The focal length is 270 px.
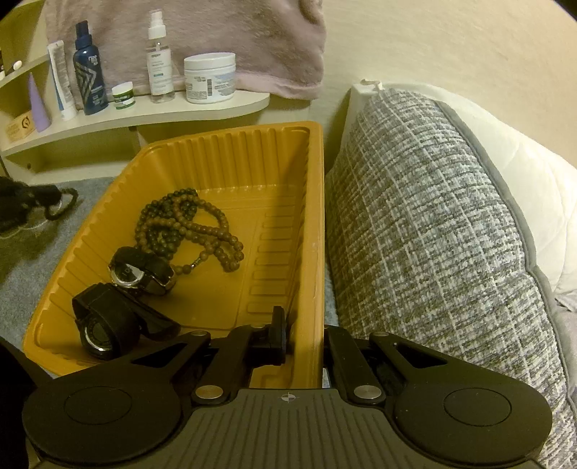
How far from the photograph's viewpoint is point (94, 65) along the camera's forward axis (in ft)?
0.78

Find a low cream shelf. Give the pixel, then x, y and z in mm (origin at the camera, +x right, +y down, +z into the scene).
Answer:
[151, 108], at (-174, -180, 279)

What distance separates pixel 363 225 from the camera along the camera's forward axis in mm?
211

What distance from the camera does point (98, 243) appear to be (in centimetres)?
20.0

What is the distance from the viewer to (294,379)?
87 millimetres

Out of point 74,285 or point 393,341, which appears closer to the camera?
point 393,341

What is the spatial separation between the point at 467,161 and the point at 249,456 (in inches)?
8.39

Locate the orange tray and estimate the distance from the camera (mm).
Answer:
(230,144), 275 mm

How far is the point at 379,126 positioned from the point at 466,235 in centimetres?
12.5

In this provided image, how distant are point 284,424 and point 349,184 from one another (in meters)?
0.22

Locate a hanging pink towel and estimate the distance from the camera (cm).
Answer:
[216,32], 25.3 cm

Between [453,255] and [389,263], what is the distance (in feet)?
0.15

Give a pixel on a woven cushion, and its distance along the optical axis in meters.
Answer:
(426,216), 0.164 meters

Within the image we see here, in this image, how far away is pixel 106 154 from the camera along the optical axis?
387mm

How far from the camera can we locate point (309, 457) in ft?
0.12

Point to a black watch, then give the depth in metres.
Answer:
[142, 271], 0.186 metres

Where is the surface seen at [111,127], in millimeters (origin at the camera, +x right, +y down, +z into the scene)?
(-228, -156, 267)

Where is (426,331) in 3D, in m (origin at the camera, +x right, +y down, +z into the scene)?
(0.085, 0.051, 0.145)

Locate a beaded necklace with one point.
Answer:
(188,231)

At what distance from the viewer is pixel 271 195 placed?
0.29 m

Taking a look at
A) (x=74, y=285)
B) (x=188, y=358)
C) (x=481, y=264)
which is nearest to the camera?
(x=188, y=358)

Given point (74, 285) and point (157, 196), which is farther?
point (157, 196)

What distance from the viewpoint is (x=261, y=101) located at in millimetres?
293
